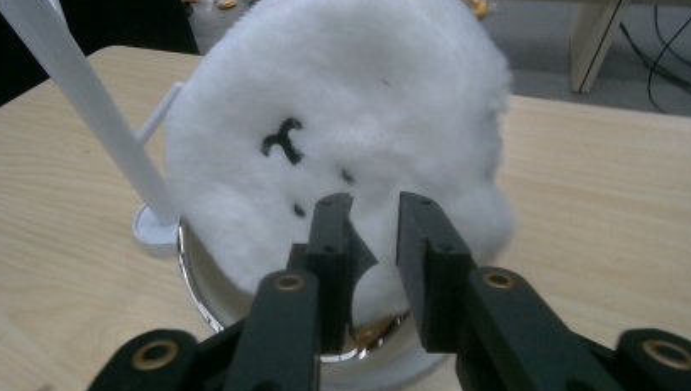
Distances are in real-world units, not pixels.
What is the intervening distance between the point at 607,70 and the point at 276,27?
1783 mm

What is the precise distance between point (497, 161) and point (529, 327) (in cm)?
7.0

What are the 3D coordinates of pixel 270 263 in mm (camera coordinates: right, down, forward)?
(-33, 30, 160)

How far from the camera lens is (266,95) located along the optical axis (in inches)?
5.42

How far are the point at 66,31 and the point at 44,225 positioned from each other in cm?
20.1

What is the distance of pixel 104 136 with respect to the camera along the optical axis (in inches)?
8.44

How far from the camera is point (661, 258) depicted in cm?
23.5

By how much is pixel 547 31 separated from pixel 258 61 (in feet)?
6.703

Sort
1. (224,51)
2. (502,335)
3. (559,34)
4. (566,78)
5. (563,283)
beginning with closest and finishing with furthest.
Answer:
(502,335) → (224,51) → (563,283) → (566,78) → (559,34)

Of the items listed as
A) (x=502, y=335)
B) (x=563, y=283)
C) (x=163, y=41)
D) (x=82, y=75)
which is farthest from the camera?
(x=163, y=41)

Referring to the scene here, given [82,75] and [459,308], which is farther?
[82,75]

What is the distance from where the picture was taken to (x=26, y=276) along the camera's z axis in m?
0.271

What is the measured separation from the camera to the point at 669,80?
1.399 m

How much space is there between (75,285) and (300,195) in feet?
0.721

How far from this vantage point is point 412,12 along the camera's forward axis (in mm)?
114

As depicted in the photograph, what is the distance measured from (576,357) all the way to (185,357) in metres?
0.056

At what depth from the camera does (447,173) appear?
0.113 meters

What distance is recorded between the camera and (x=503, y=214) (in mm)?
111

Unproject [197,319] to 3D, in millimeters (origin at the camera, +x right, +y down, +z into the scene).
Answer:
(-96, 80, 236)

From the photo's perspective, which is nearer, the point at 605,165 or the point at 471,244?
the point at 471,244

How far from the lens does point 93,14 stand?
1.051m

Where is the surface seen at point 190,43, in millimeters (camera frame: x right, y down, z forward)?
(-573, -564, 1349)
